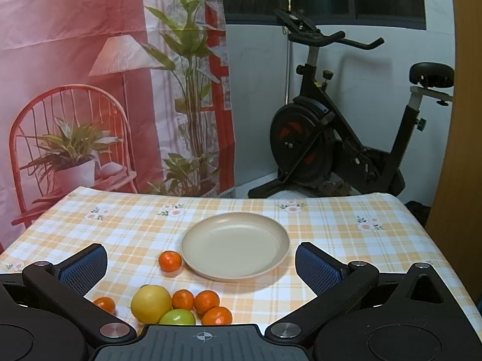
(1) Okay, the green fruit versus the beige plate: which one's closer to the camera?
a: the beige plate
b: the green fruit
Solution: b
(2) Grasp planning: width of the beige plate?
a: 198 millimeters
b: 44 millimeters
c: 94 millimeters
Solution: a
(3) Which is farther away in this picture, the checked tablecloth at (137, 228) or the yellow lemon?
a: the checked tablecloth
b: the yellow lemon
Solution: a
